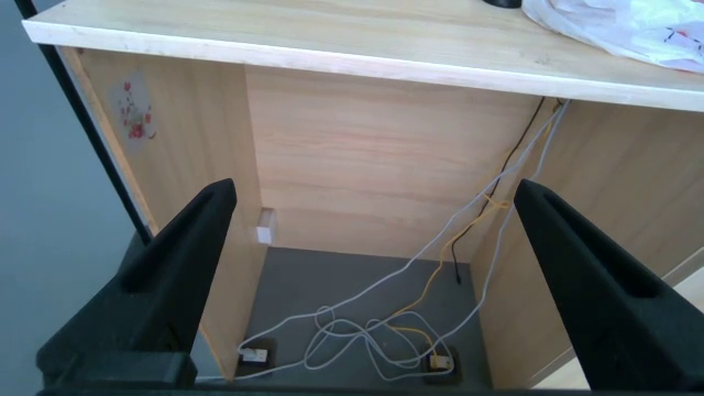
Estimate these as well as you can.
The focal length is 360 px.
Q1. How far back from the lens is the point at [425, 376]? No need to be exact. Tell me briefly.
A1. Relative to the camera, the point at [425, 376] sits at a depth of 43 inches.

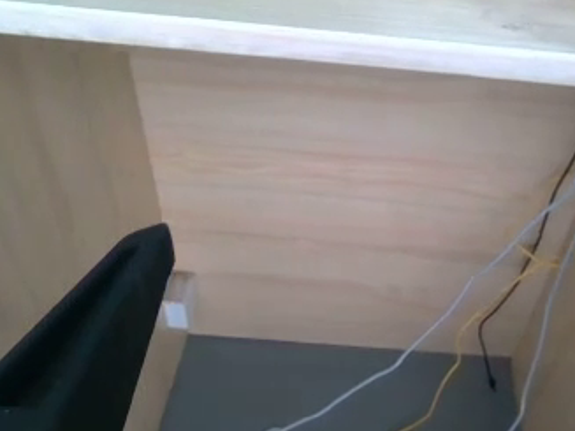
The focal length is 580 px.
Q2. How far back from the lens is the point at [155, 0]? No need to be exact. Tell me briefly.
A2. Relative to the camera, the point at [155, 0] sits at a depth of 13 inches.

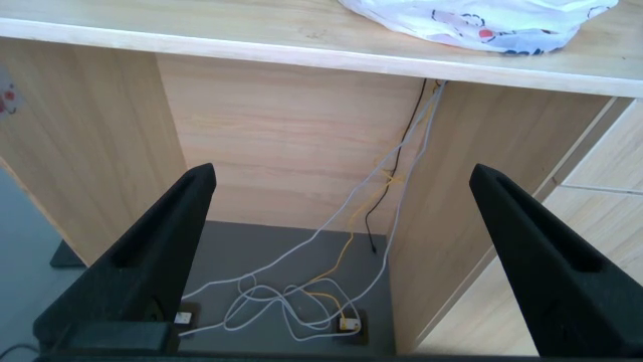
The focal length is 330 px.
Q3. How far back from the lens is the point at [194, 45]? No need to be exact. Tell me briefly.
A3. Relative to the camera, the point at [194, 45] sits at a depth of 12 inches.

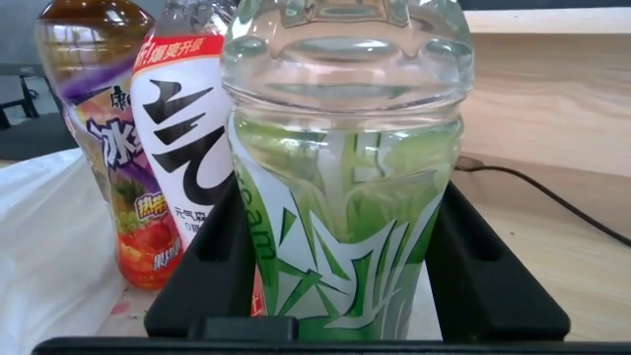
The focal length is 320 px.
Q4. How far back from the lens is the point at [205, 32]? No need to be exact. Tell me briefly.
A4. Relative to the camera, the point at [205, 32] sits at a depth of 4 inches.

